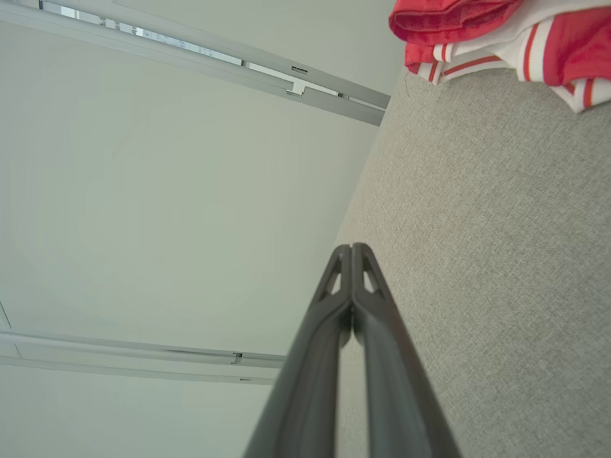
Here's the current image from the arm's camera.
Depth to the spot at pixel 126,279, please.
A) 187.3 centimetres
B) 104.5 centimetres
B

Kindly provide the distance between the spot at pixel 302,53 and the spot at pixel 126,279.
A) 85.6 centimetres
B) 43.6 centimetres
A

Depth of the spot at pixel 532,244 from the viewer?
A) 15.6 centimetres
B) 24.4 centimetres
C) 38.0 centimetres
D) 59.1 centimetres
A

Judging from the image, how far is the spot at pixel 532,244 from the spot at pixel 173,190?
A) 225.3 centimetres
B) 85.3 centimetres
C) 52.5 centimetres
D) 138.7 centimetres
B

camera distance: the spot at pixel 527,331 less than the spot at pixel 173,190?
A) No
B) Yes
B

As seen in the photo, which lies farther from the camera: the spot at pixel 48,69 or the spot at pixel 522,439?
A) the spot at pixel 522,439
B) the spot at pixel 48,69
B

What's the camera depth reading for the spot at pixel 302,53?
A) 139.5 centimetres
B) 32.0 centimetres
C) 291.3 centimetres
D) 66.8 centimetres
D

